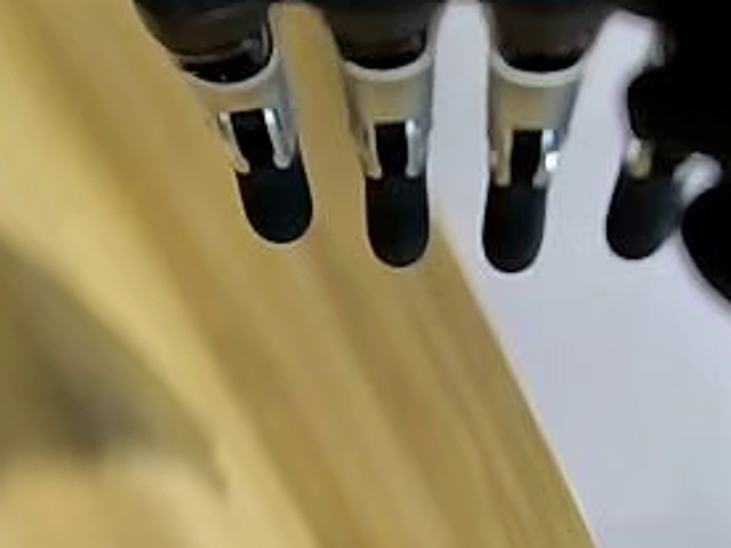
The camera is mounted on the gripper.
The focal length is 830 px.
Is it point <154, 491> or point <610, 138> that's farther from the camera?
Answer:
point <610, 138>
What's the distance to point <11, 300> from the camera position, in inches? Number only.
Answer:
7.2
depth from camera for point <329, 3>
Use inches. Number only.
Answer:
3.2
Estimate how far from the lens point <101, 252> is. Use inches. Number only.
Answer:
7.6
